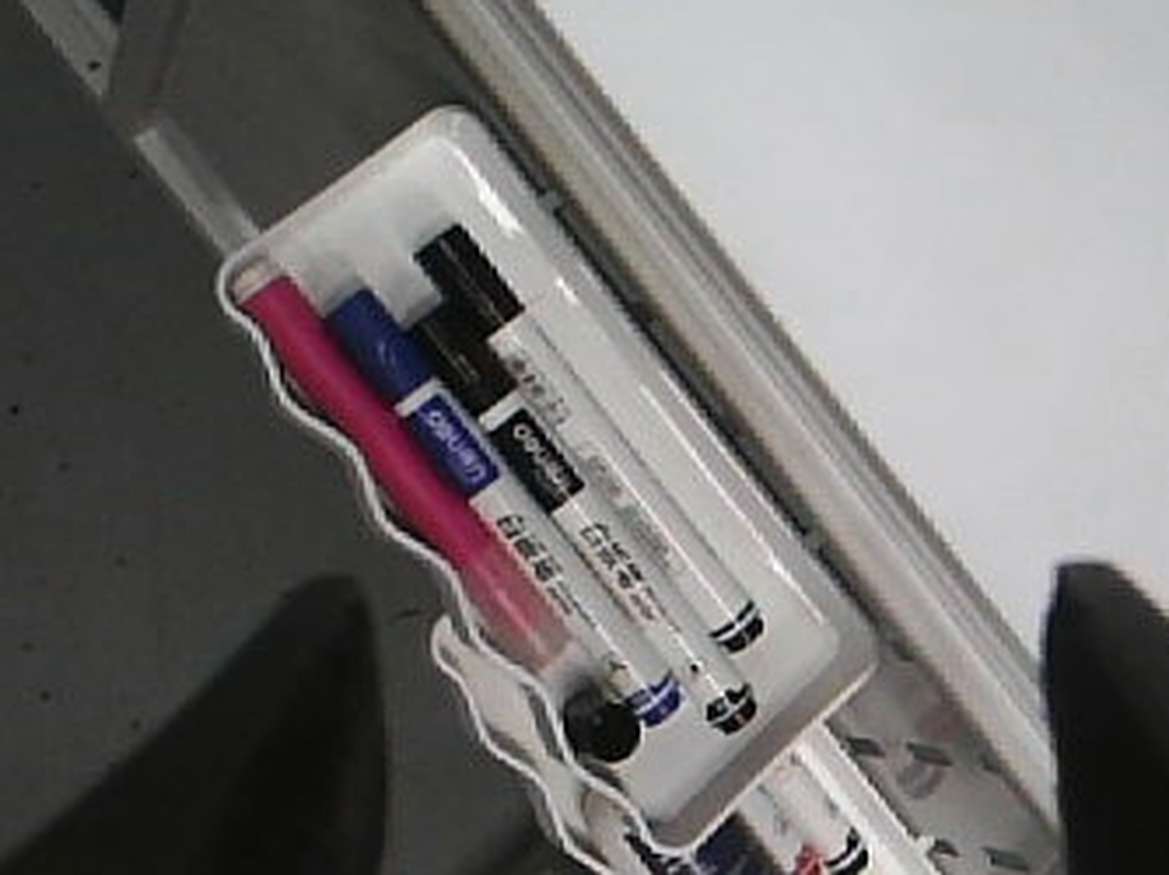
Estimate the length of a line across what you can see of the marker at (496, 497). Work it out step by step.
True span ~ 14.2 cm
Endpoints: (344, 302), (667, 717)
Apparent span = sqrt((667 - 344)**2 + (717 - 302)**2) = 526 px
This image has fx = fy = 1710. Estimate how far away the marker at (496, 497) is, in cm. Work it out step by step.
Depth = focal length * true span / apparent span = 1710 * 14.2 / 526 = 46.2 cm
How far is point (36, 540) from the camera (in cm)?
105.0
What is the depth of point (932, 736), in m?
0.504
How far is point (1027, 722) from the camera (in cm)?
33.5
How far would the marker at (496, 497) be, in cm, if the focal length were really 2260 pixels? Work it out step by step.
Depth = focal length * true span / apparent span = 2260 * 14.2 / 526 = 61.0 cm
